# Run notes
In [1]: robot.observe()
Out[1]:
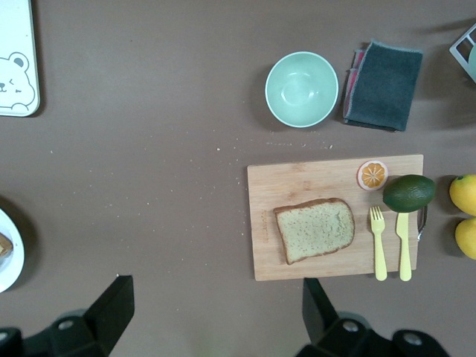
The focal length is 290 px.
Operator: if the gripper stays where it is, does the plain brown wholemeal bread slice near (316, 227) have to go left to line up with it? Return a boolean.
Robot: true
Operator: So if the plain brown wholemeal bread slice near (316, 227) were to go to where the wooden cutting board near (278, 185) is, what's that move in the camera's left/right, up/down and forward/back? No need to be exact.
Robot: left: 7cm, then up: 8cm, then forward: 0cm
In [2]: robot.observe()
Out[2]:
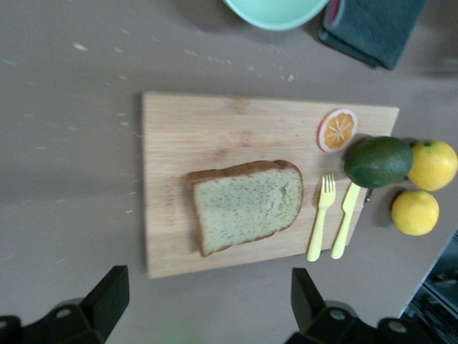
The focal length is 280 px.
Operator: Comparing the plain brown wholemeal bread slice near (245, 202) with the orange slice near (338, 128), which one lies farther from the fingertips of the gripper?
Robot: the orange slice
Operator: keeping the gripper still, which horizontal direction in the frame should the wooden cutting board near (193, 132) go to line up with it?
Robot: right
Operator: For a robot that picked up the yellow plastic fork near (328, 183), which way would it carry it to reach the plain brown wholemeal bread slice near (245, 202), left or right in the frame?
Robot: left
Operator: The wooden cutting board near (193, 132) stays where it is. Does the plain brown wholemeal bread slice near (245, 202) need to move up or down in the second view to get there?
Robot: up
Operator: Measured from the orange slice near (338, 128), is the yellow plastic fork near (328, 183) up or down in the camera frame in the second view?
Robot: down
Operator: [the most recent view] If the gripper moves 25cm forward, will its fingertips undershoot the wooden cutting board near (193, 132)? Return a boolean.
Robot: false
